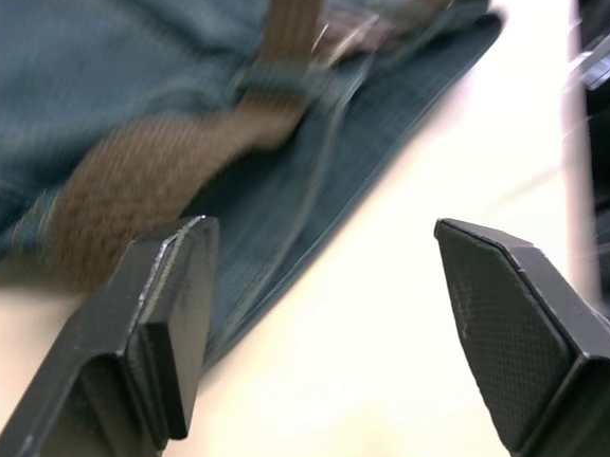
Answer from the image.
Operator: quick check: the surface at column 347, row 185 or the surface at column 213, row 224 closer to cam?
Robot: The surface at column 213, row 224.
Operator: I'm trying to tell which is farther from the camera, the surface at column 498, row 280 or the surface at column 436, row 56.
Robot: The surface at column 436, row 56.
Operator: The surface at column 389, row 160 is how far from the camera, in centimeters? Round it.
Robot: 21 cm.
